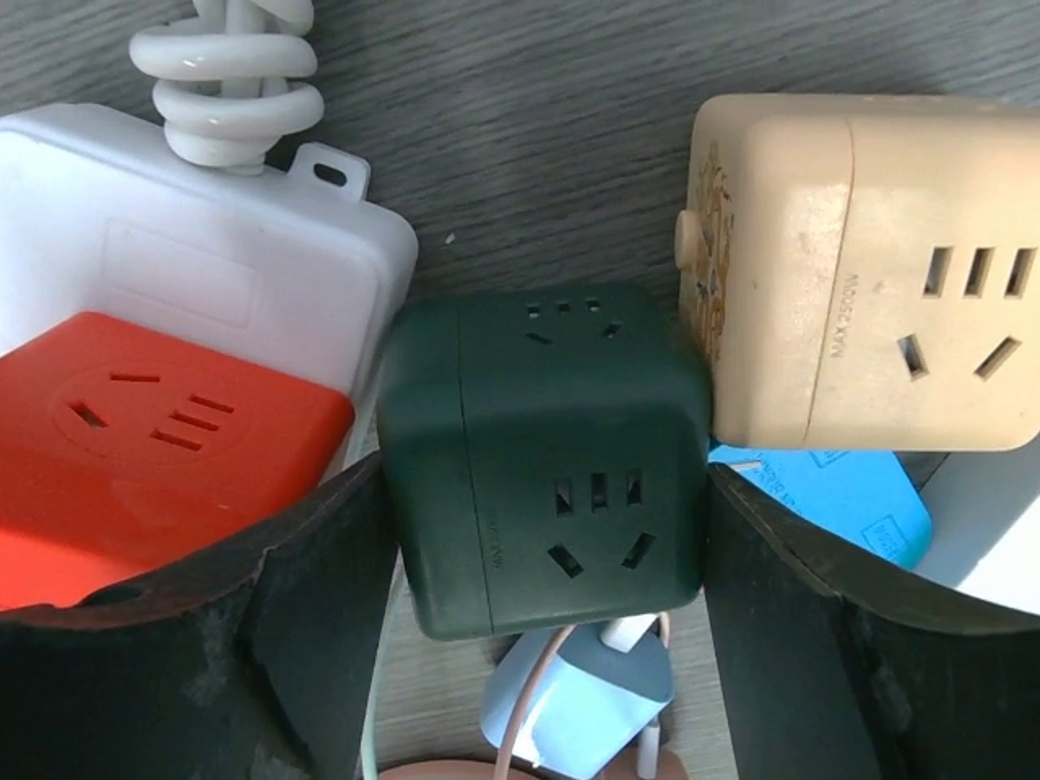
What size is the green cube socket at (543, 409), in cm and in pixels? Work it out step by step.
True size ~ 6.6 cm
Edges: (528, 292), (571, 621)
Apparent size = sqrt((571 - 528)**2 + (621 - 292)**2) = 332 px
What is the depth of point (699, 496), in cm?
12.9
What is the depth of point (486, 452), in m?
0.121
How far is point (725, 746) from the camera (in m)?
0.245
